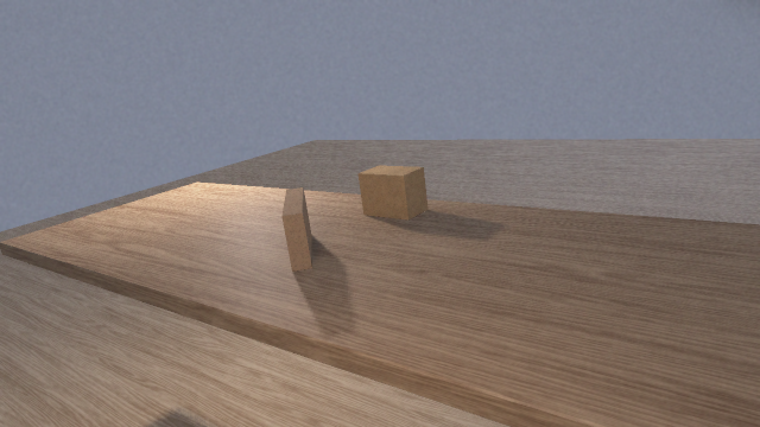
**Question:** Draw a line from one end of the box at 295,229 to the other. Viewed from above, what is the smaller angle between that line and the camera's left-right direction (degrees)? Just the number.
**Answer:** 83

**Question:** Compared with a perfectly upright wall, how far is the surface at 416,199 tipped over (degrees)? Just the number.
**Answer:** 0

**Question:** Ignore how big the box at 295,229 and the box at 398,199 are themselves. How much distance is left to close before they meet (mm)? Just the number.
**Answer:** 120

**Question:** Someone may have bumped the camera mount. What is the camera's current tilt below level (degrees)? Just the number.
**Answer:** 17

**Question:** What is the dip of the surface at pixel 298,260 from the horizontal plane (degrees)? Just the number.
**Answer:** 90

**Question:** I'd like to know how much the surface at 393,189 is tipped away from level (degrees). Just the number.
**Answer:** 90

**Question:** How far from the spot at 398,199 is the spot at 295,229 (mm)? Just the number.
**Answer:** 246

